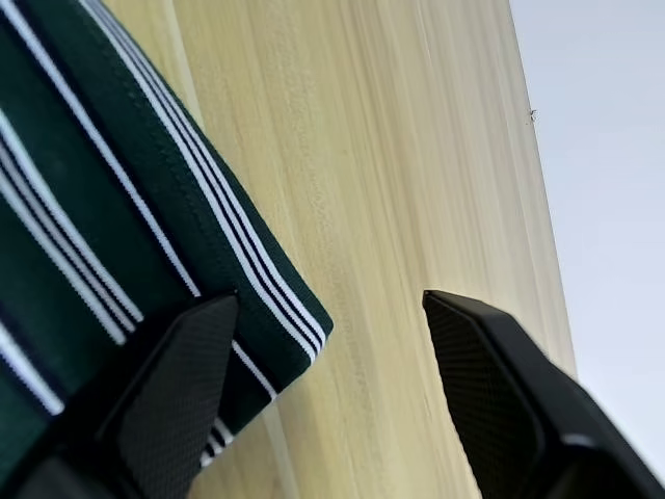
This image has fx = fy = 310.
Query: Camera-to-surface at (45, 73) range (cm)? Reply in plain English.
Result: In camera coordinates, the surface at (45, 73) has a depth of 7.3 cm.
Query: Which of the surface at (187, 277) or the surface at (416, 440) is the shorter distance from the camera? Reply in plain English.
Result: Looking at the surface at (187, 277) and the surface at (416, 440), the camera sits closer to the surface at (187, 277).
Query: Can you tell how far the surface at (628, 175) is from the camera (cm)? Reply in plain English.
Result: From the look of it, the surface at (628, 175) is 47.3 cm from the camera.
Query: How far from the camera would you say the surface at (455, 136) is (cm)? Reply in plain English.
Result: The depth at the surface at (455, 136) is 28.0 cm.
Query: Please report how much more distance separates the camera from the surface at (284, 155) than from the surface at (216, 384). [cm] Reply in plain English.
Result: The difference in camera distance, the surface at (284, 155) minus the surface at (216, 384), is 4.8 cm.
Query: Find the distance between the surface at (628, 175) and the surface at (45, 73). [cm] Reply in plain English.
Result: The straight-line distance between the surface at (628, 175) and the surface at (45, 73) is 65.9 cm.
